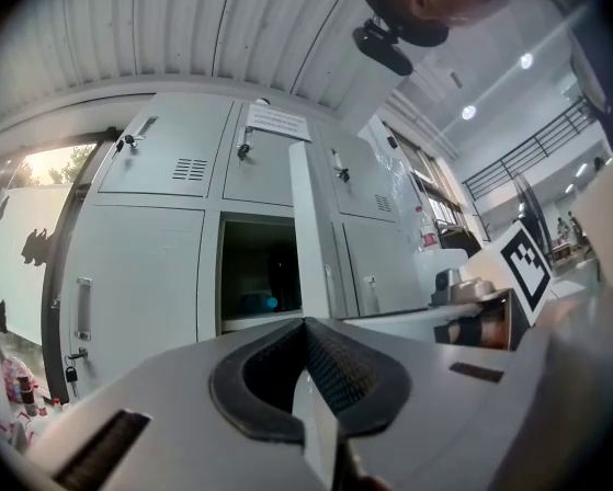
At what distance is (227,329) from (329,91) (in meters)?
1.91

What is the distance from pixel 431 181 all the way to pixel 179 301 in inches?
182.69

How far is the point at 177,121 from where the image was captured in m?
0.32

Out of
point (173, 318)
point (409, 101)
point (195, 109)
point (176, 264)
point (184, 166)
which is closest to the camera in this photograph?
point (173, 318)

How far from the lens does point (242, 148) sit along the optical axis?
1.128 feet

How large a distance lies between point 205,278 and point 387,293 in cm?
42.3

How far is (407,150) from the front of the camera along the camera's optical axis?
10.999ft

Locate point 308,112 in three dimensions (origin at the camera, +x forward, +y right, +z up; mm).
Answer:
(1255, 24, 1209)

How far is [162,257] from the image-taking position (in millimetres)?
232

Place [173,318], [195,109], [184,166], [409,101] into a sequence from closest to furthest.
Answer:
1. [173,318]
2. [184,166]
3. [195,109]
4. [409,101]

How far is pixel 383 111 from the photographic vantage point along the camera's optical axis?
3.04 metres

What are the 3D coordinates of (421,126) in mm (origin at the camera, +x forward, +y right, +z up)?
(3368, 3142, 3216)

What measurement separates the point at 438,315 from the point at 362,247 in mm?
352

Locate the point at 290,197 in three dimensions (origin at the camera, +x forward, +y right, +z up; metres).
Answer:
(0.384, -0.039, 0.114)

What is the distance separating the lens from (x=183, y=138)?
1.032 feet

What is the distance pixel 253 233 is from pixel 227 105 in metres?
0.45

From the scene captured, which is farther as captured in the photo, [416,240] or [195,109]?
[416,240]

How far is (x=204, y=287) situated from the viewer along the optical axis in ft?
0.81

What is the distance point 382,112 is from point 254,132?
4.32 metres

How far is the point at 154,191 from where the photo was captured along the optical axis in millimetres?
254

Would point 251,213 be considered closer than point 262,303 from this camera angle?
Yes

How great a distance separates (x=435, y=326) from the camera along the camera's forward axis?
0.08m

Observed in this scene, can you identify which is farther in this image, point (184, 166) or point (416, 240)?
point (416, 240)
